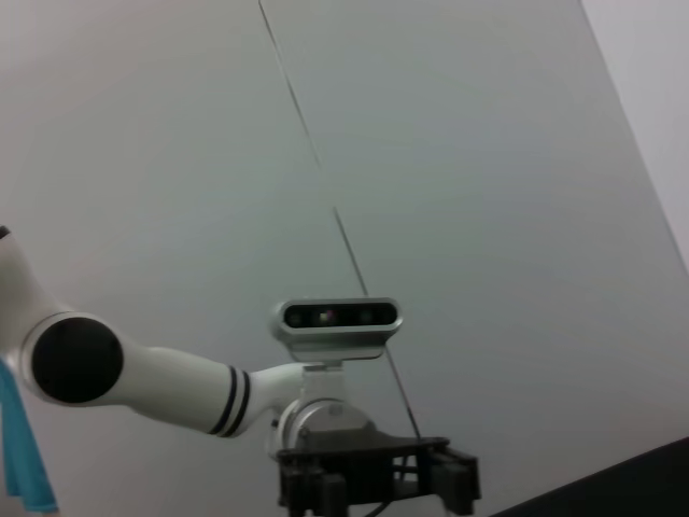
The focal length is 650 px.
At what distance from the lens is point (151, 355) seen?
0.489 meters

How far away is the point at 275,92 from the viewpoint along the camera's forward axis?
0.773 meters

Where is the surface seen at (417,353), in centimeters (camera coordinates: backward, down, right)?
(-77.5, 11.2, 7.8)

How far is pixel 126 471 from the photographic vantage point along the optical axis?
0.715 m

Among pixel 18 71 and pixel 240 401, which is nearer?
pixel 240 401

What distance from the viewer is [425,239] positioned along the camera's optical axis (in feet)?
2.575

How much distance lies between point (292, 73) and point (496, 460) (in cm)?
51.9

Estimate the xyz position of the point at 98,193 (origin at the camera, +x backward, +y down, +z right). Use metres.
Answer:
(-0.740, -0.075, -0.285)

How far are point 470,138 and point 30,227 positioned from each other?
51.7cm

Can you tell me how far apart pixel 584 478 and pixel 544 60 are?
508 mm

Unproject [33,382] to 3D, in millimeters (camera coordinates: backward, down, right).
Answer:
(-445, 83, -215)

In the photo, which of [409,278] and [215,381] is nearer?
[215,381]

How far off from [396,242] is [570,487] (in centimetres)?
35.2

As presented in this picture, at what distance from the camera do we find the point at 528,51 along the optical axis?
2.650 ft

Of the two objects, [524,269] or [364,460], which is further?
[524,269]

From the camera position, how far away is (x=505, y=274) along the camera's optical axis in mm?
794

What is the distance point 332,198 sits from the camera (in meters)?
0.774

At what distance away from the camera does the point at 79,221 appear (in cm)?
73.5

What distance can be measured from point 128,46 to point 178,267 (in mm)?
260

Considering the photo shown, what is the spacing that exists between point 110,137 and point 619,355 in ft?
2.156

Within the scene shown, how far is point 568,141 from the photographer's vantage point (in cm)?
81.1
